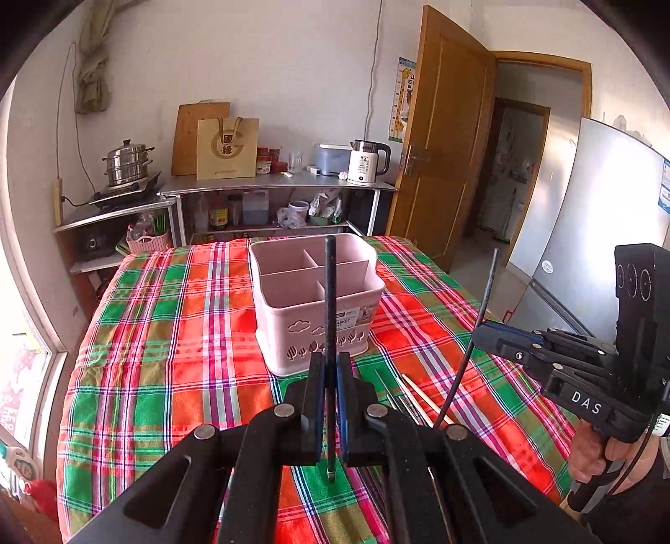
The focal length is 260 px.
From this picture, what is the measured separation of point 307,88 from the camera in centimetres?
119.4

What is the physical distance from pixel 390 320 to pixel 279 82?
4.976 feet

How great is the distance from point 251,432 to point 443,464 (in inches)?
2.33

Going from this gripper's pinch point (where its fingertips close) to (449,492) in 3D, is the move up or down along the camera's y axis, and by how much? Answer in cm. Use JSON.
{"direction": "down", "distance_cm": 2.1}

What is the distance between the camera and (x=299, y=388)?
0.318ft

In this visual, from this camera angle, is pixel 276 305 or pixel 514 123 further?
pixel 514 123

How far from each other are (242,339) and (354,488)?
24.5cm

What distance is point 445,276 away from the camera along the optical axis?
0.580 meters

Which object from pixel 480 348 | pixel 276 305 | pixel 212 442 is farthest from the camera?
pixel 276 305

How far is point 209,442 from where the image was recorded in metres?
0.062

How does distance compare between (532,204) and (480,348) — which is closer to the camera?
(480,348)

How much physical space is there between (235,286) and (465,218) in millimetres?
1915

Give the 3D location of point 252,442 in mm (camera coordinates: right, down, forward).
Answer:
(-23, 44, 64)

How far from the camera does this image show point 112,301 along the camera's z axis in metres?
0.351

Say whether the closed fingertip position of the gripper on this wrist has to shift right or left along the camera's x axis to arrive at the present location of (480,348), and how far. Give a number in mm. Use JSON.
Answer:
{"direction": "right", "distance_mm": 106}

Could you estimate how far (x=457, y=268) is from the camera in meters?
2.266

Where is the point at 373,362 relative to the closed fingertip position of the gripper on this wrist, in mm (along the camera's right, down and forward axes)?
(58, 63, 218)

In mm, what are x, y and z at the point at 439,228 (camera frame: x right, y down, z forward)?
(768, -465, 1695)

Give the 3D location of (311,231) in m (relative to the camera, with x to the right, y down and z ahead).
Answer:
(-0.130, -0.387, 1.587)

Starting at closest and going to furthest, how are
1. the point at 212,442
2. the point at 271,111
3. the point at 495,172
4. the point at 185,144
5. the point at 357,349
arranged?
the point at 212,442, the point at 357,349, the point at 185,144, the point at 271,111, the point at 495,172

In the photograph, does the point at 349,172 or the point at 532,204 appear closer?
the point at 349,172

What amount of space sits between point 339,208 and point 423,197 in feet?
1.767

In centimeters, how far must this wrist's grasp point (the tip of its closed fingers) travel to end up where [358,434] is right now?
6.0

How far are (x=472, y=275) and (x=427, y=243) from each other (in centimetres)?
83.1

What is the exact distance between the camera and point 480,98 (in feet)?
3.787

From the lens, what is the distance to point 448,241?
184.6cm

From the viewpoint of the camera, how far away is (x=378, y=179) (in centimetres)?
139.1
